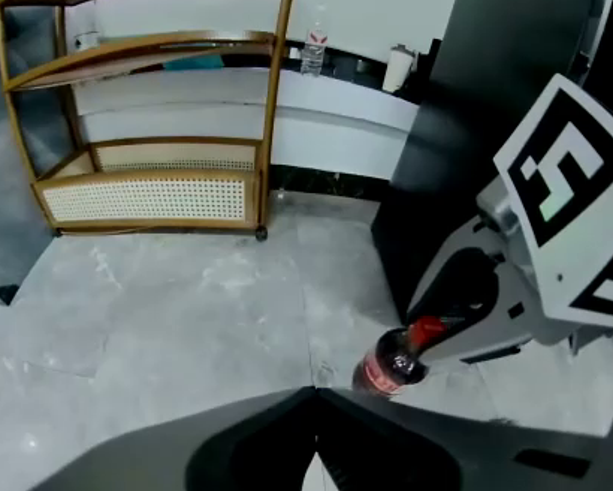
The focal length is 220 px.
Q1. Depth of the spot at pixel (x=136, y=247) from the viewer? (Unit: cm) Number only.
A1. 54.4

Q2. Can you see the bottle?
A2. Yep.

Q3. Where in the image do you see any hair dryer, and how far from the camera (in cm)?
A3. Can't see any hair dryer.

Q4. Give me the range from the camera to the spot at pixel (x=314, y=92). (Unit: cm) Number only.
A4. 64.6

